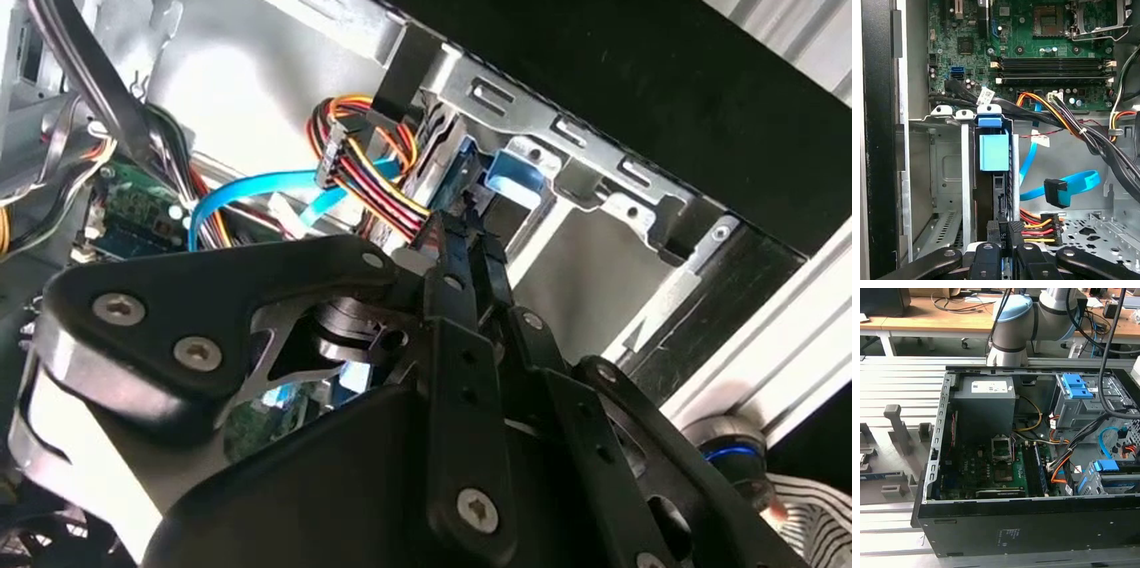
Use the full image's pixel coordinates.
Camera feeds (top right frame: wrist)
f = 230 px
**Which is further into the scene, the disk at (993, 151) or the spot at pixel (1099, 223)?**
It's the spot at pixel (1099, 223).

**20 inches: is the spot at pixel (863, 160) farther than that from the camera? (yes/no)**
no

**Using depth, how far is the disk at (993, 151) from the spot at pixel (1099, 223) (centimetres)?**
Straight line: 20.2 centimetres.

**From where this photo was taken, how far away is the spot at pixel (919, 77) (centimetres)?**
Somewhere near 26.0 centimetres.

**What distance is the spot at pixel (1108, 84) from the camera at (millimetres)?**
About 314 millimetres.

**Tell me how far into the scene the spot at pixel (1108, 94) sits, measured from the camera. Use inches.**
Approximately 12.1 inches.

